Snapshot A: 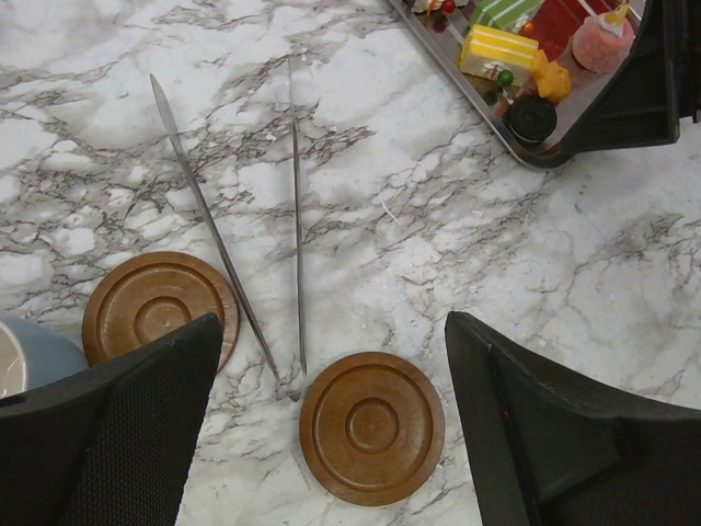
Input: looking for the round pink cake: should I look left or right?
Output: right
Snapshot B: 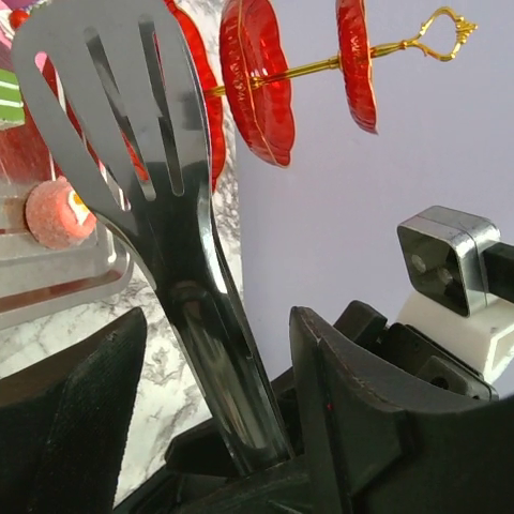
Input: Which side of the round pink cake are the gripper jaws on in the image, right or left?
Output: right
